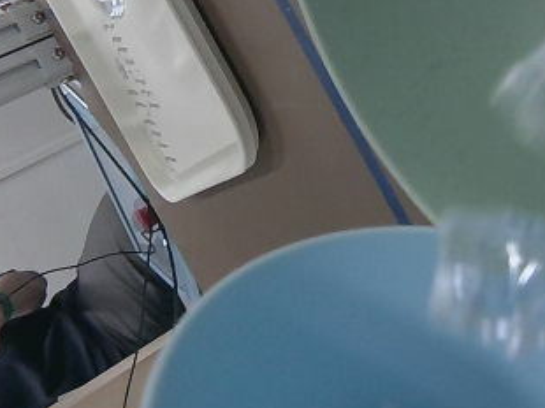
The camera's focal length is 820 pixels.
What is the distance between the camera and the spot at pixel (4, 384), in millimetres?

about 1642mm

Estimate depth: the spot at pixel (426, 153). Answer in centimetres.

about 18cm

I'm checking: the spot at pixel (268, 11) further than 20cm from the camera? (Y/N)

Y

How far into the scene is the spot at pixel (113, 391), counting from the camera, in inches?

about 50in

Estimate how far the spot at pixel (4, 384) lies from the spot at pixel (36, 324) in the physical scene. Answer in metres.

about 0.12m

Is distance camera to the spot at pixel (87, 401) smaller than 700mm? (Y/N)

N

